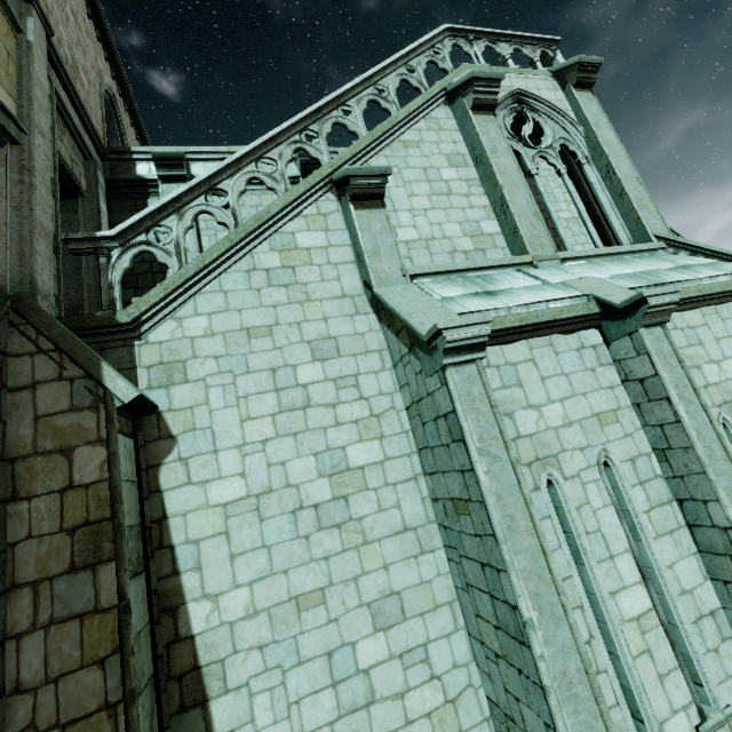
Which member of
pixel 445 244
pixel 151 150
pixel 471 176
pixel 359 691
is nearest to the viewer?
pixel 359 691

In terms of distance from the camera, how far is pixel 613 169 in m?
8.16

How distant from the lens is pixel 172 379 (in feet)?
16.4

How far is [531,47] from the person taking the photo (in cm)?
953

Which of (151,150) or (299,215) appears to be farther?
(151,150)

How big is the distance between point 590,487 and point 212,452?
4975 millimetres

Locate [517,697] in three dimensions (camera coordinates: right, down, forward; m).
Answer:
(1.58, 3.46, 3.82)

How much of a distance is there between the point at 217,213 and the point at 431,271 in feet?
11.7

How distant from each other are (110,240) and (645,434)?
817cm

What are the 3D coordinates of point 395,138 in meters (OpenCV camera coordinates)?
(0.59, -4.60, 7.42)

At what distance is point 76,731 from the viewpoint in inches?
126

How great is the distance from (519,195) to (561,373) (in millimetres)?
3911

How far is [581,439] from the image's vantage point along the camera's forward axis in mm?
4977

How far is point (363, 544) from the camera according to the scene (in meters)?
4.87

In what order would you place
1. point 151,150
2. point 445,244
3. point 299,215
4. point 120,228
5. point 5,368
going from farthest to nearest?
1. point 151,150
2. point 445,244
3. point 299,215
4. point 120,228
5. point 5,368

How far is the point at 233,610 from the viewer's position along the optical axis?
4328mm

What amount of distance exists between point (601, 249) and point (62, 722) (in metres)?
9.83

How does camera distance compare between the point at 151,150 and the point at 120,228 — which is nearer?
the point at 120,228

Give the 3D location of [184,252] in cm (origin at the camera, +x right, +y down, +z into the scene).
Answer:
(-274, -172, 554)

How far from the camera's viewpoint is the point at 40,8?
5820mm

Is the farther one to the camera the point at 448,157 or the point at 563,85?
the point at 563,85

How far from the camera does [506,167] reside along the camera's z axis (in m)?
7.29

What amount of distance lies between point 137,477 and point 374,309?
405cm
